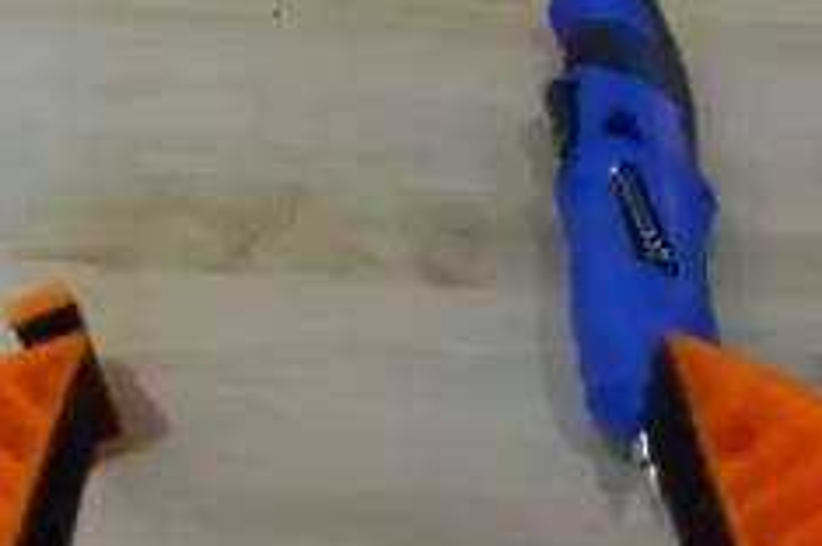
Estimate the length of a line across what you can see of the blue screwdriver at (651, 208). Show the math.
Actual size ≈ 5.1 cm
Endpoints: (566, 218), (712, 201)
Size in pixels = √((712 - 566)² + (218 - 201)²) = 147 px
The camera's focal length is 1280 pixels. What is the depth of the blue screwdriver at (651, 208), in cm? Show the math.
Distance = focal length × actual size / size in pixels = 1280 × 5.1 / 147 = 44.4 cm
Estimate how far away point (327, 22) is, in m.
0.554
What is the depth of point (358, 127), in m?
0.519
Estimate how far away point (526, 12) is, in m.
0.554
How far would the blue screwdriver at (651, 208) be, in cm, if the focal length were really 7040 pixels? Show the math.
Distance = focal length × actual size / size in pixels = 7040 × 5.1 / 147 = 244.2 cm
